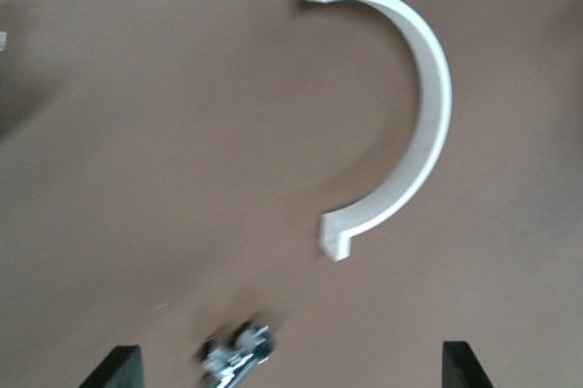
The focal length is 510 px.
**Is the white curved strip on the left or right of the gripper as seen in the photo?**
right

**How far forward along the gripper's pointing direction does the white curved strip sit relative to the gripper's fingertips? (Unit: m) No need to be exact.**
0.18

